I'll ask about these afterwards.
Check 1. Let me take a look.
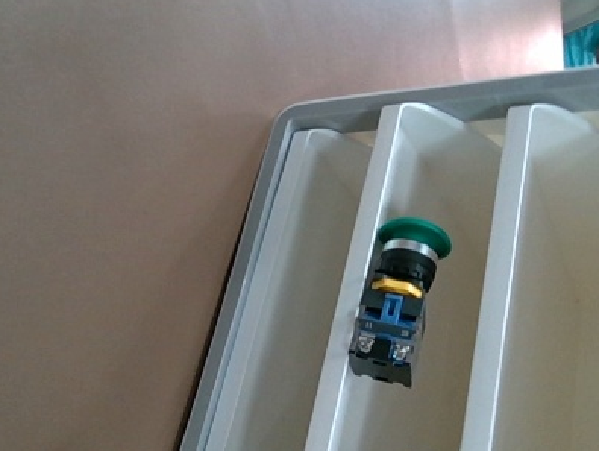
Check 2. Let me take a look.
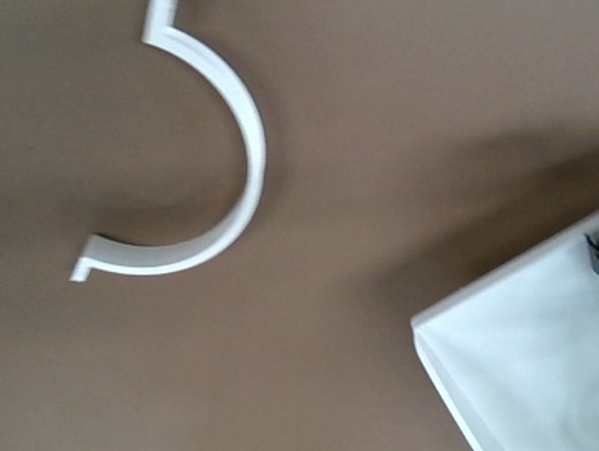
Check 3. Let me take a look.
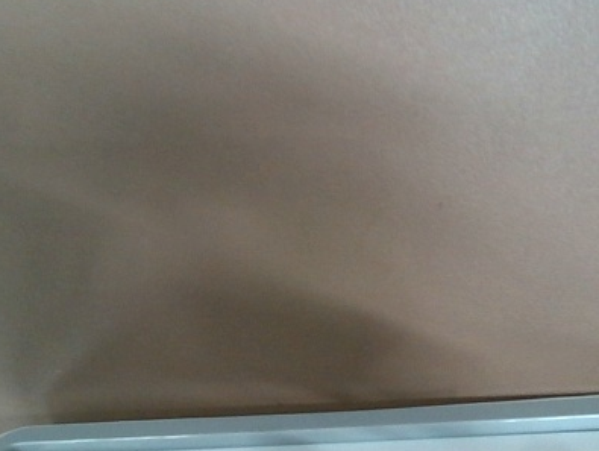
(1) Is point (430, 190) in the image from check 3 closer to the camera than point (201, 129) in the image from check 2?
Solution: Yes
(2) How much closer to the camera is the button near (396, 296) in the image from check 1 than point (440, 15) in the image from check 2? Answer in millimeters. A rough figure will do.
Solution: 64
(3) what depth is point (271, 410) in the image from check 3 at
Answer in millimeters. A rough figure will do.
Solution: 210
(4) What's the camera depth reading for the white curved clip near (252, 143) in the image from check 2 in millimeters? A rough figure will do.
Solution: 349
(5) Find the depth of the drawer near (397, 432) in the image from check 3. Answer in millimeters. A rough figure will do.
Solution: 187
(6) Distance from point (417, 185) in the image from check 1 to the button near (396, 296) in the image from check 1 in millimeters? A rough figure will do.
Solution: 77
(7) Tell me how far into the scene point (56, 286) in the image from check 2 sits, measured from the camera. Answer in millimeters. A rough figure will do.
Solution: 417
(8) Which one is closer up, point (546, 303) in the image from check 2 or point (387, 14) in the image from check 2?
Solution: point (387, 14) in the image from check 2
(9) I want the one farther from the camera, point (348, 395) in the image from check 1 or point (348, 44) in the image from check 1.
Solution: point (348, 44) in the image from check 1
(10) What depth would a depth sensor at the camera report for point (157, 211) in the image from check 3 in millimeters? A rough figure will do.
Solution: 191
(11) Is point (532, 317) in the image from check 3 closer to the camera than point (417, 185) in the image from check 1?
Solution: Yes
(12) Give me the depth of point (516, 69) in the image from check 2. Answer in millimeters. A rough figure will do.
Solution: 350
